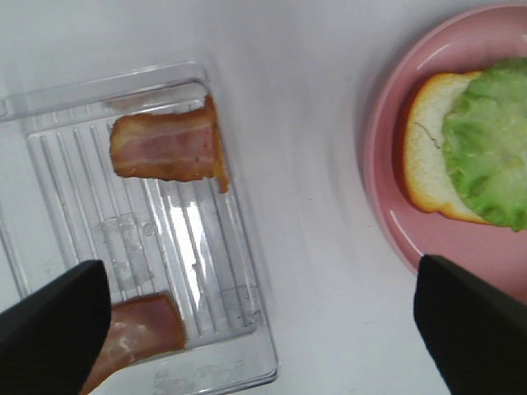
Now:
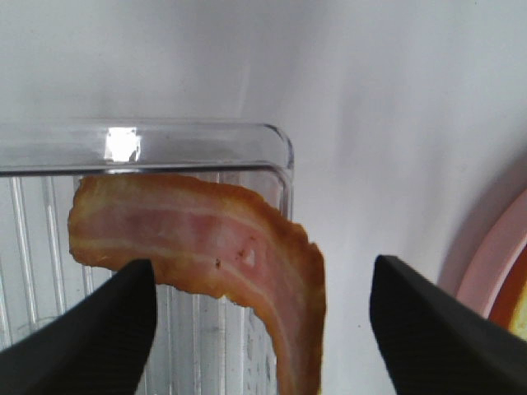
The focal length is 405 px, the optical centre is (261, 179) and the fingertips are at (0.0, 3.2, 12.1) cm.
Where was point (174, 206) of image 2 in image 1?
[166, 133]
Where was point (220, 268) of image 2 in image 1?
[198, 161]
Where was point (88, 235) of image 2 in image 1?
[122, 160]
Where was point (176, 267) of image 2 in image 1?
[175, 168]
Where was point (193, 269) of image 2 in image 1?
[184, 167]
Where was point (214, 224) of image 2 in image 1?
[189, 136]
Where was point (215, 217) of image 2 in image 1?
[189, 132]
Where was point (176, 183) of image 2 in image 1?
[164, 119]
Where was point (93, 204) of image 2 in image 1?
[121, 141]
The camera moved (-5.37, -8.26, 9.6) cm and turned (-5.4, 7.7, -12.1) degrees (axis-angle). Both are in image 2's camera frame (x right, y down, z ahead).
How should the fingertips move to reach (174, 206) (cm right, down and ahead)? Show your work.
Same point in image 1: (166, 133)
Lens distortion: small
Without the rotation = (166, 133) rotated by (5.4, -7.7, 12.1) degrees = (121, 65)
Disparity in y = 65 − 206 = -141 px
Pixels from centre = 65 − 179 = -114 px
Depth = (focal length × move down − pixels from centre × move ahead) / disparity = (405 × (-8.26) − (-114) × 9.6) / (-141) = (-3345.3 − (-1094.4)) / (-141) = -2250.9 / (-141) = 16.0 cm
Right of the camera = (x − centre x) × depth / focal length = (174 − 261) × 16.0 / 405 = -3.4 cm
Down from the camera = (y − centre y) × depth / focal length = (206 − 179) × 16.0 / 405 = 1.1 cm
Offset = (right, down, depth) − fingertips = (-3.4, 1.1, 16.0) − (0.0, 3.2, 12.1) = (-3.4, -2.1, 3.9) cm
Between the fingers? no
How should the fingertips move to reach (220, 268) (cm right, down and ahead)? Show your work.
Same point in image 1: (198, 161)
Lens distortion: small
Without the rotation = (198, 161) rotated by (5.4, -7.7, 12.1) degrees = (150, 102)
Disparity in y = 102 − 268 = -166 px
Pixels from centre = 102 − 179 = -77 px
Depth = (focal length × move down − pixels from centre × move ahead) / disparity = (405 × (-8.26) − (-77) × 9.6) / (-166) = (-3345.3 − (-739.2)) / (-166) = -2606.1 / (-166) = 15.7 cm
Right of the camera = (x − centre x) × depth / focal length = (220 − 261) × 15.7 / 405 = -1.6 cm
Down from the camera = (y − centre y) × depth / focal length = (268 − 179) × 15.7 / 405 = 3.5 cm
Offset = (right, down, depth) − fingertips = (-1.6, 3.5, 15.7) − (0.0, 3.2, 12.1) = (-1.6, 0.3, 3.6) cm
Between the fingers? no
